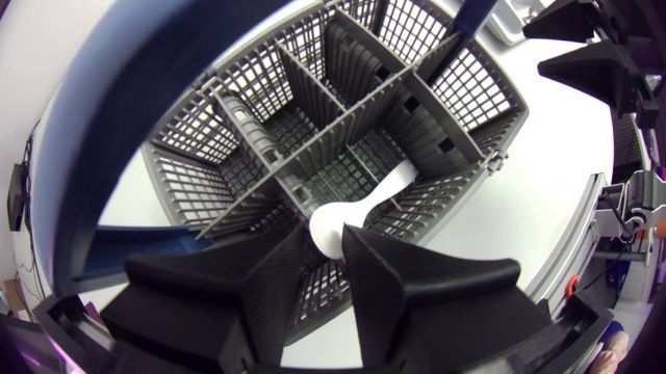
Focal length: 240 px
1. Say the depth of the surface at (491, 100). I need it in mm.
141
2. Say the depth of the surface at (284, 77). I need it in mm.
178
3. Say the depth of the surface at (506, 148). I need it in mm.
110
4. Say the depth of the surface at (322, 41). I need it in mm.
166
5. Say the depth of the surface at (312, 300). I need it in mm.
127
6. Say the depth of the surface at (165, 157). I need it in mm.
132
